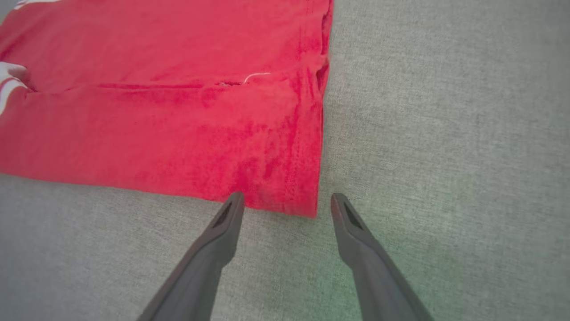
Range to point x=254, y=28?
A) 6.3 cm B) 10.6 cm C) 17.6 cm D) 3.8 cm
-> C
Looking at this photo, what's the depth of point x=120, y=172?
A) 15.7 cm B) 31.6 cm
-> A
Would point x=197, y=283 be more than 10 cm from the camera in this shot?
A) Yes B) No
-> B
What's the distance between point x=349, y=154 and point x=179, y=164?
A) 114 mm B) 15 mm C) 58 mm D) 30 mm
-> A
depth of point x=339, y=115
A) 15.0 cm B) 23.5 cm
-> A
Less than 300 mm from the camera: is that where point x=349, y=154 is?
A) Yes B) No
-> A
